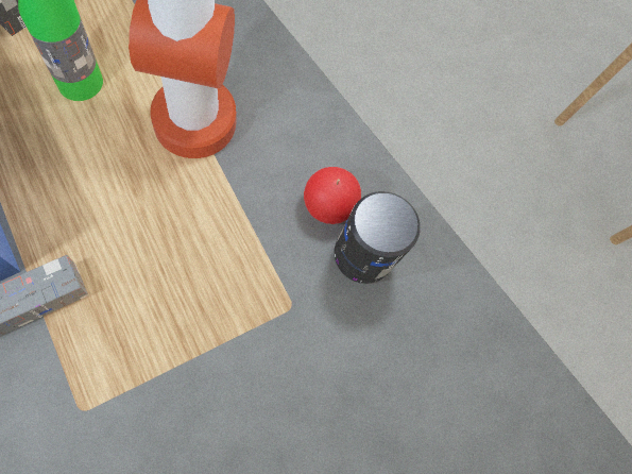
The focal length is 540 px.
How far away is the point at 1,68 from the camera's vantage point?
69.3cm

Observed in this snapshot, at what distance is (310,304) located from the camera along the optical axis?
0.641m

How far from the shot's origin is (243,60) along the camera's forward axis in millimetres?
749

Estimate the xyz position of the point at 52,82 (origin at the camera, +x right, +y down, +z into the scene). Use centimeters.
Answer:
(-35.4, -20.7, 69.6)

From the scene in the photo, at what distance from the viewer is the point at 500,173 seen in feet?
5.188

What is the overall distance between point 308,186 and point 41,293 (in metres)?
0.322

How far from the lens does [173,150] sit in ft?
2.200

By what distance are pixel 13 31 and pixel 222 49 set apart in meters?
0.374

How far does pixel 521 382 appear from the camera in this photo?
64.5 centimetres

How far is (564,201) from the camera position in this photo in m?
1.577

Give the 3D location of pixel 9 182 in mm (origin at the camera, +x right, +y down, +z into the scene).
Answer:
(-381, -68, 640)

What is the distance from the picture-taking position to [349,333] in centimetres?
63.6

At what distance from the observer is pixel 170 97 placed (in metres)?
0.606

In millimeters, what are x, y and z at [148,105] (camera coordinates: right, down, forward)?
(-224, -175, 703)
